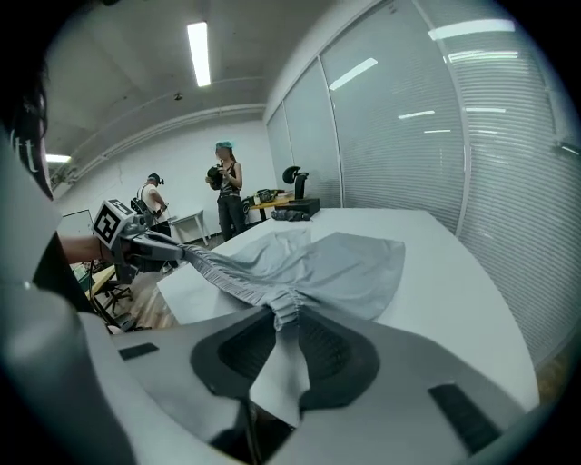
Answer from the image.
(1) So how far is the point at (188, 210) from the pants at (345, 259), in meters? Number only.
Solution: 3.34
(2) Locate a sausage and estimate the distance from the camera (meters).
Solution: not visible
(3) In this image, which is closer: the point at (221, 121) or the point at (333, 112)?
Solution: point at (333, 112)
